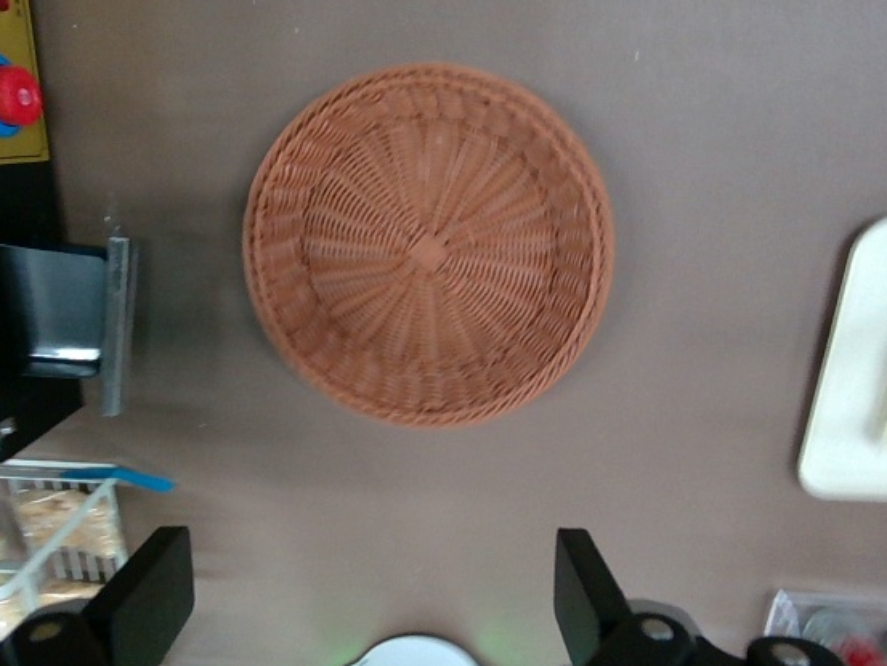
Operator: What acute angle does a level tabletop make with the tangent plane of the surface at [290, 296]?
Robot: 61 degrees
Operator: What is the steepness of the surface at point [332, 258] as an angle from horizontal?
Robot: 1 degree
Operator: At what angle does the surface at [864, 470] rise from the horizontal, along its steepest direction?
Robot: 0 degrees
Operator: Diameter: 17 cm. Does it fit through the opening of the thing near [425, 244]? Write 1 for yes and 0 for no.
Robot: 1
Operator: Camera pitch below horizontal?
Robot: 70 degrees
